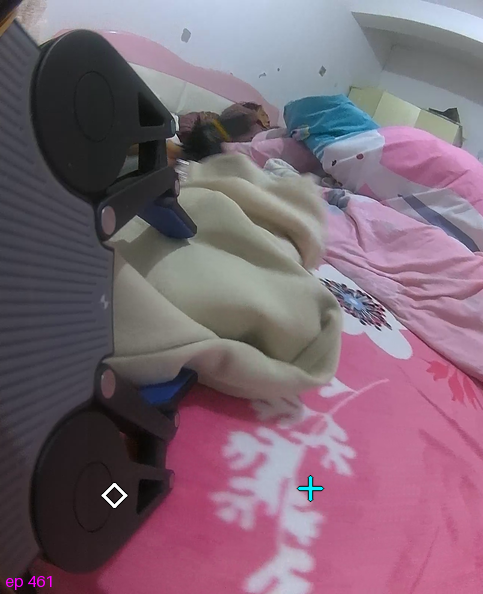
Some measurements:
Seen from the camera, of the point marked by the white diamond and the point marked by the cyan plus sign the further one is the point marked by the cyan plus sign.
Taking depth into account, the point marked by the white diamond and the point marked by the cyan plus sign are 4 inches apart.
